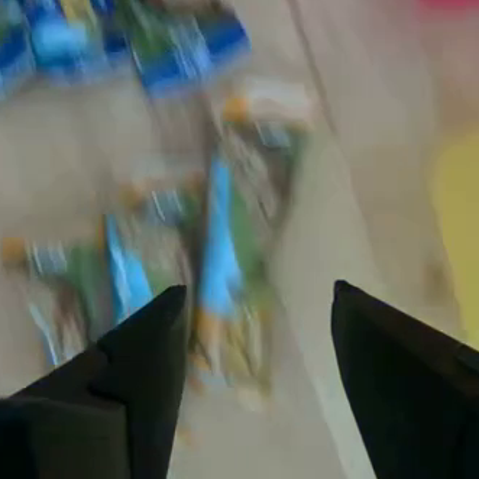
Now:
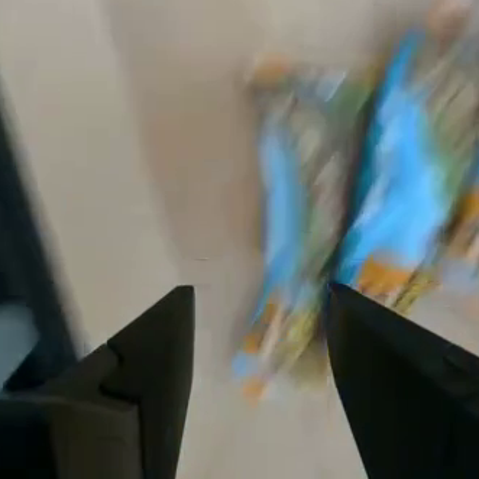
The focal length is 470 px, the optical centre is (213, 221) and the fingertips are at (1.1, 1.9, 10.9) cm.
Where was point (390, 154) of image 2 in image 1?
[130, 296]
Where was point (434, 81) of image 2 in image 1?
[143, 240]
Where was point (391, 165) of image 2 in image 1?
[133, 305]
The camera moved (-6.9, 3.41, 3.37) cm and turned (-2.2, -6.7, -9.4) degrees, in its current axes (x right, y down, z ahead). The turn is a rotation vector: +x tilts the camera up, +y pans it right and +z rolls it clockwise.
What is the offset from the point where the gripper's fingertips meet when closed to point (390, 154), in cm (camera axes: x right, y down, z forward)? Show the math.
Same point in image 1: (130, 296)
Lens distortion: small
Corrected for the turn = (130, 296) rotated by (2.2, 6.7, 9.4) degrees = (176, 267)
Shift in x = 176 - 390 = -214 px
Pixels from centre = 176 - 213 = -37 px
Depth = (focal length * move right - pixels from centre * move ahead) / shift = (470 * (-6.9) - (-37) * 3.37) / (-214) = (-3243 - (-124.69)) / (-214) = -3118.31 / (-214) = 14.6 cm
Right of the camera = (x - centre x) * depth / focal length = (390 - 213) * 14.6 / 470 = 5.5 cm
Down from the camera = (y - centre y) * depth / focal length = (154 - 221) * 14.6 / 470 = -2.1 cm
Offset = (right, down, depth) - fingertips = (5.5, -2.1, 14.6) - (1.1, 1.9, 10.9) = (4.4, -4.0, 3.7) cm
Would closing now pinch that exact spot? no
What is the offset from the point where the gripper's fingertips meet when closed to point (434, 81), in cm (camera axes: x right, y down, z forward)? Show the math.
Same point in image 1: (143, 240)
Lens distortion: small
Corrected for the turn = (143, 240) rotated by (2.2, 6.7, 9.4) degrees = (198, 215)
Shift in x = 198 - 434 = -236 px
Pixels from centre = 198 - 213 = -15 px
Depth = (focal length * move right - pixels from centre * move ahead) / shift = (470 * (-6.9) - (-15) * 3.37) / (-236) = (-3243 - (-50.55)) / (-236) = -3192.45 / (-236) = 13.5 cm
Right of the camera = (x - centre x) * depth / focal length = (434 - 213) * 13.5 / 470 = 6.3 cm
Down from the camera = (y - centre y) * depth / focal length = (81 - 221) * 13.5 / 470 = -4.0 cm
Offset = (right, down, depth) - fingertips = (6.3, -4.0, 13.5) - (1.1, 1.9, 10.9) = (5.2, -5.9, 2.6) cm
Would closing now pinch that exact spot? no
